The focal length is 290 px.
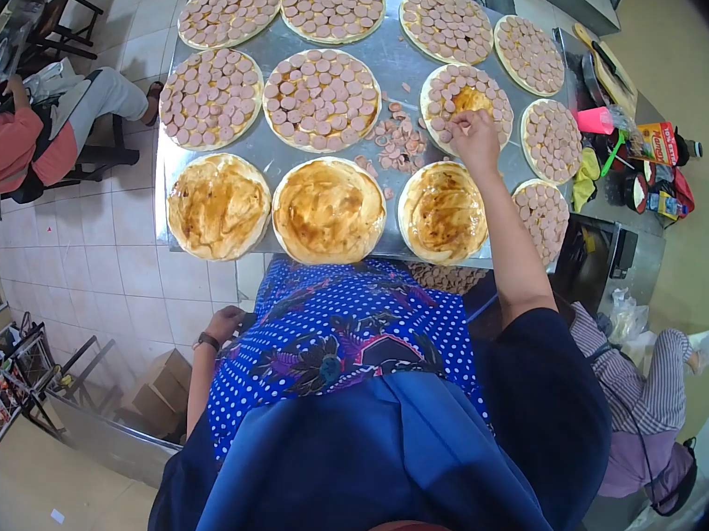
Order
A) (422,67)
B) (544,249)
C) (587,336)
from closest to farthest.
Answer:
(422,67), (544,249), (587,336)

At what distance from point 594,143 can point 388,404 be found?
0.910m

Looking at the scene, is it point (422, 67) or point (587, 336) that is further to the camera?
point (587, 336)

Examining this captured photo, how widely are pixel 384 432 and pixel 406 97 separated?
517 mm

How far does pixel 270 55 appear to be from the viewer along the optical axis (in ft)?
1.320

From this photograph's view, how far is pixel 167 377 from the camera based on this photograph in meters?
1.236

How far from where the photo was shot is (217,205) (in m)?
0.460

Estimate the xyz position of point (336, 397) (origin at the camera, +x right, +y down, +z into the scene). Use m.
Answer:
(-0.013, 0.097, 0.194)

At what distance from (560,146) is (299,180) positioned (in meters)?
0.572

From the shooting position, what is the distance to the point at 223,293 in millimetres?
1326

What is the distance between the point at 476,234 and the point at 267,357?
1.519 feet

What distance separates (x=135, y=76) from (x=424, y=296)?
173.8 cm

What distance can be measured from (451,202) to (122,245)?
63.56 inches

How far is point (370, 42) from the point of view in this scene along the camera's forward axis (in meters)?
0.415

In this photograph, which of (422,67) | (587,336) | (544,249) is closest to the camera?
(422,67)

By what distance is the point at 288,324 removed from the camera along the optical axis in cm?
24.6

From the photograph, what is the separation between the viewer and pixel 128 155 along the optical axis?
3.323 feet

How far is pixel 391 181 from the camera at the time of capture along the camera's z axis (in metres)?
0.502

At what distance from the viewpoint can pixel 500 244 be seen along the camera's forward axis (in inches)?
15.03

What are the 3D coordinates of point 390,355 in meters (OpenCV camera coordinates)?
(0.024, 0.060, 0.184)

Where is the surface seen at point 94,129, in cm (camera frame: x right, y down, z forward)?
(-129.5, -69.5, 85.1)

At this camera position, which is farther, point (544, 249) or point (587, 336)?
point (587, 336)

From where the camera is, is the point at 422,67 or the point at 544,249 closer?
the point at 422,67
